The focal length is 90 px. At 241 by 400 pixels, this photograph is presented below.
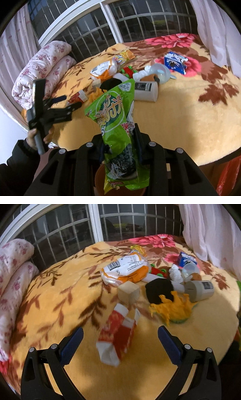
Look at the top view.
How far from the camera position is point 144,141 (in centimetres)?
8.2

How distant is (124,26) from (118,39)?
0.16 metres

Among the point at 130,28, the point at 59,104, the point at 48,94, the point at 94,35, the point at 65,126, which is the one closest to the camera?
the point at 65,126

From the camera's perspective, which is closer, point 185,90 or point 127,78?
point 185,90

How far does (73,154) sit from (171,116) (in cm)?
17.1

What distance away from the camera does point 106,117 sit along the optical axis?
9.9 centimetres

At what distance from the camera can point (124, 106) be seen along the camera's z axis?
0.10m

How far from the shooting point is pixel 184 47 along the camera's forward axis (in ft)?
1.15

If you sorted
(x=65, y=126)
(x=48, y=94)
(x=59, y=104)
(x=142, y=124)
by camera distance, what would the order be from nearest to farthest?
(x=142, y=124), (x=65, y=126), (x=59, y=104), (x=48, y=94)

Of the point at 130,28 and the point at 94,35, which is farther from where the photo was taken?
the point at 94,35

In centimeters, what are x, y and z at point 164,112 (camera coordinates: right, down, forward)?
(8.9, 1.6, 17.5)

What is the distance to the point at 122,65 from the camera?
1.212 feet

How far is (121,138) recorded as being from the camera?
85 mm

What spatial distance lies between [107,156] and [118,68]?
34.5 centimetres

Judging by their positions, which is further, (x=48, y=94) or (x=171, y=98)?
(x=48, y=94)

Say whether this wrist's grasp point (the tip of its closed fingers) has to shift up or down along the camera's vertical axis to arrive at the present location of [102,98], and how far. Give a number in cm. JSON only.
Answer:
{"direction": "up", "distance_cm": 4.4}

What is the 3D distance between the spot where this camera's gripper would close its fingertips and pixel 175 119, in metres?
0.11

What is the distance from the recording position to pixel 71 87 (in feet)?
1.40

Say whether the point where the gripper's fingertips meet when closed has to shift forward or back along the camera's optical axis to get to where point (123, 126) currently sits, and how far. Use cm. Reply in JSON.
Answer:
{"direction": "back", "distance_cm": 4.0}

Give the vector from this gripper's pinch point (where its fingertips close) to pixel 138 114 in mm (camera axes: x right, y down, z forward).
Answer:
(34, -15, 65)

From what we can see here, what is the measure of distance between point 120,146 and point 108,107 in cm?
4.5

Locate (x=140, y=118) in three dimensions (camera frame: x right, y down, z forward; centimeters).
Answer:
(3.9, 2.9, 18.4)

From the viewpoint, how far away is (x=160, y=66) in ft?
0.75

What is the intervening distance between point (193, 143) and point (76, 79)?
54.4 centimetres

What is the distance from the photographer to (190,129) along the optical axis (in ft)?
0.42

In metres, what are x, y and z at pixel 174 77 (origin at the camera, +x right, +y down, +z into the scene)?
(0.166, -0.084, 0.250)

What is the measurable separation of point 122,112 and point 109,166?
0.06m
